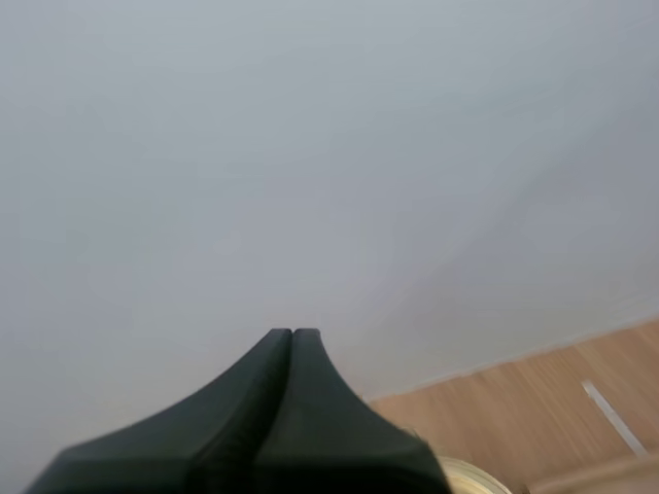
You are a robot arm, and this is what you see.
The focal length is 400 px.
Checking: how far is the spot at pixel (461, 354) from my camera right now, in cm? 49.9 centimeters
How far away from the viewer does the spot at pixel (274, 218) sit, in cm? 33.1 centimeters
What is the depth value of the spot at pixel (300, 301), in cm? 39.4 centimeters
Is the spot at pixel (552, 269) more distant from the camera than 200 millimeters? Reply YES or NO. YES
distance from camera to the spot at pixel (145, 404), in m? 0.443 meters
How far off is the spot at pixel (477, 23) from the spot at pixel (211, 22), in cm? 17.4 centimeters
